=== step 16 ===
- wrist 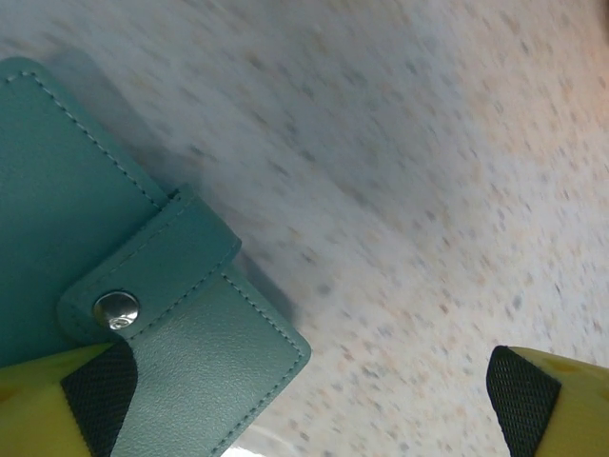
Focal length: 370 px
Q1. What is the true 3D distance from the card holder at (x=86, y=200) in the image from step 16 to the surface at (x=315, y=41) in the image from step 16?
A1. 3.1 in

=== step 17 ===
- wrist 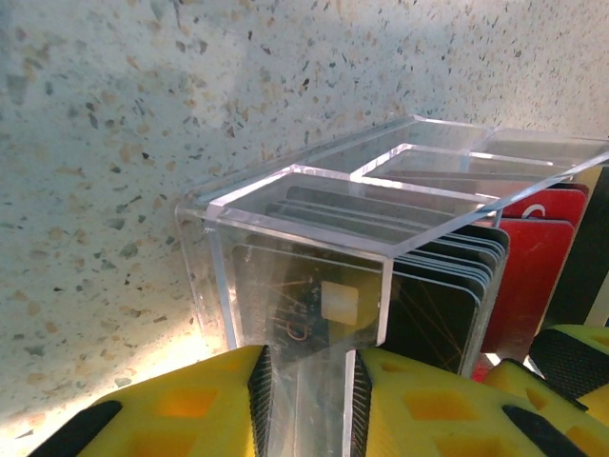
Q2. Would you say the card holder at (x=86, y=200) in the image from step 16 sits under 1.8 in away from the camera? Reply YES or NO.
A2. NO

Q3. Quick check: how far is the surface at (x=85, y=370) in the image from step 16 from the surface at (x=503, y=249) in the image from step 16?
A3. 6.0 in

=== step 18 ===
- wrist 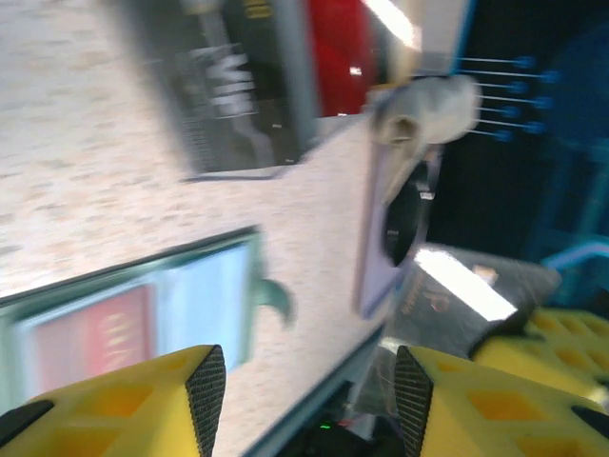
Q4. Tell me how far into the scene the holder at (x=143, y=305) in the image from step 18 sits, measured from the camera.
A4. 7.3 in

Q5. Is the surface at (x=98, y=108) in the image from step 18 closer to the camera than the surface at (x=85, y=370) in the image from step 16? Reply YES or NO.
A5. NO

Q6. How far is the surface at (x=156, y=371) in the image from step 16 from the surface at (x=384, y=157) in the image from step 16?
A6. 3.8 in

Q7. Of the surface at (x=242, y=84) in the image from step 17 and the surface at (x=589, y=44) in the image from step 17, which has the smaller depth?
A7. the surface at (x=242, y=84) in the image from step 17

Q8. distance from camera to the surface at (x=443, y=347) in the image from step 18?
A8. 5.7 in

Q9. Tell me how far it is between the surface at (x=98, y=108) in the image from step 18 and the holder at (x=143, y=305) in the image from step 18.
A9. 3.7 in

